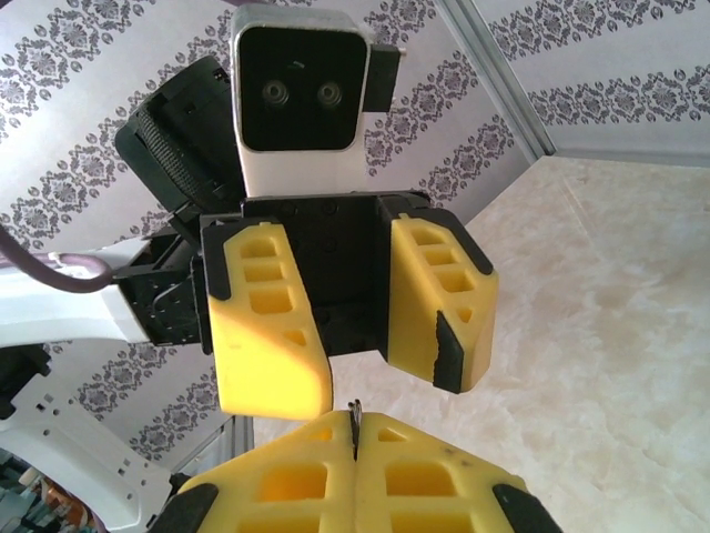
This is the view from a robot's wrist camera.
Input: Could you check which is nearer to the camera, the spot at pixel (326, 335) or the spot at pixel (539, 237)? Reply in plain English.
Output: Going with the spot at pixel (326, 335).
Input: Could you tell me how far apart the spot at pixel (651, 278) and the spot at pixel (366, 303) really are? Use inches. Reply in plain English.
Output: It comes to 15.7 inches.
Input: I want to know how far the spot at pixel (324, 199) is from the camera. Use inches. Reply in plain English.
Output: Approximately 6.5 inches.
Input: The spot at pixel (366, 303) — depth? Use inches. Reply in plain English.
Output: About 7.3 inches.
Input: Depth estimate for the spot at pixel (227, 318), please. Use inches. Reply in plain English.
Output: The depth is 4.3 inches.
